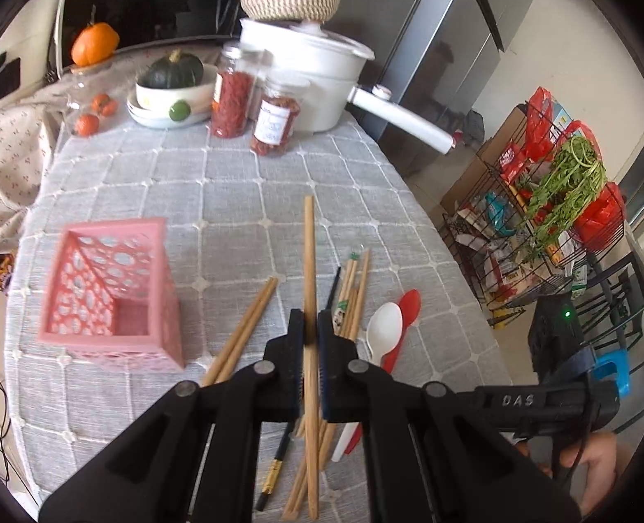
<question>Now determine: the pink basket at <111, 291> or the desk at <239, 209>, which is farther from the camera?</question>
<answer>The desk</answer>
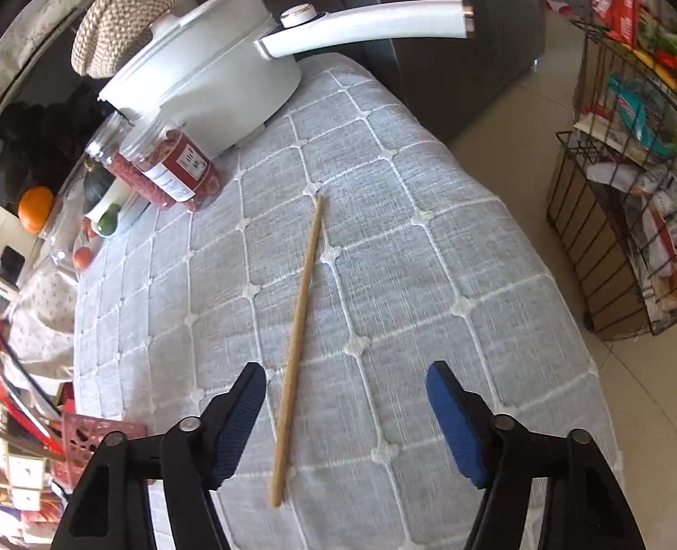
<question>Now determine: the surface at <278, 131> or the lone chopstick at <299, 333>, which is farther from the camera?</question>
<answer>The surface at <278, 131></answer>
